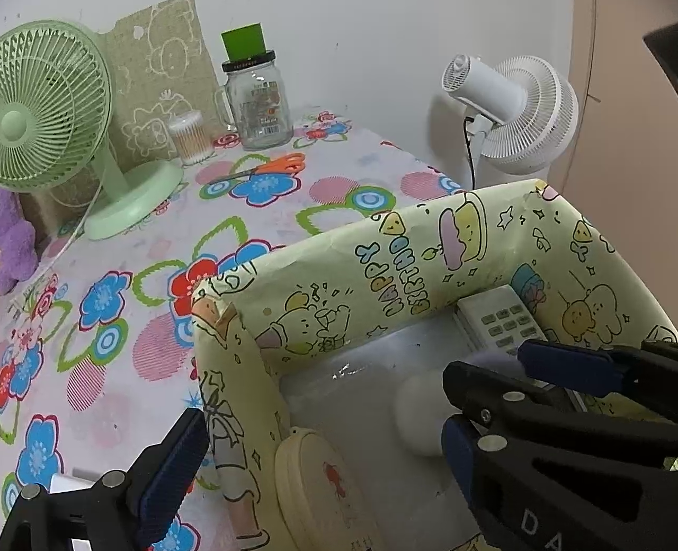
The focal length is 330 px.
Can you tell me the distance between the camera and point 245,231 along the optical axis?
0.307m

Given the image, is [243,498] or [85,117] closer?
[243,498]

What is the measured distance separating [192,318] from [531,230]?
18.6 cm

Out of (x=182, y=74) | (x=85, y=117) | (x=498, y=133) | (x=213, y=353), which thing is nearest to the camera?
(x=213, y=353)

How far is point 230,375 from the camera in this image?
11.1 cm

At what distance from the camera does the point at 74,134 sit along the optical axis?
23.1 centimetres

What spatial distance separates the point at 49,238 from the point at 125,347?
0.402 metres

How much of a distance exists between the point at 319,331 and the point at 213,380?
7.4 centimetres

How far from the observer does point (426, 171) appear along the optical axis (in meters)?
0.352

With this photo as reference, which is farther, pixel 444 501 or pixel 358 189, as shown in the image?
pixel 358 189

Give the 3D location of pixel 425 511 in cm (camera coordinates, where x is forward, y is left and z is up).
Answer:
(13.0, -4.7, -11.8)

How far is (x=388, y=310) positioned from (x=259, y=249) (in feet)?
0.510

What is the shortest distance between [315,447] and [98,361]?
227 mm

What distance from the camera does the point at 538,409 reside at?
0.220 feet

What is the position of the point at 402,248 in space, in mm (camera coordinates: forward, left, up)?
(151, -30, 13)

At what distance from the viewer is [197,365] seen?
0.100 meters

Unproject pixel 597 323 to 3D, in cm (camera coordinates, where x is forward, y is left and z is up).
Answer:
(13.4, -13.9, -1.9)

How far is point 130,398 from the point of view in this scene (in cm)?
19.7

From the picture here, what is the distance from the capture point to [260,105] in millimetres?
387

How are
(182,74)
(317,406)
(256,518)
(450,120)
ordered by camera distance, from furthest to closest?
1. (450,120)
2. (182,74)
3. (317,406)
4. (256,518)

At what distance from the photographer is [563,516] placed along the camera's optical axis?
0.031 m

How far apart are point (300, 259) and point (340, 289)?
0.090ft
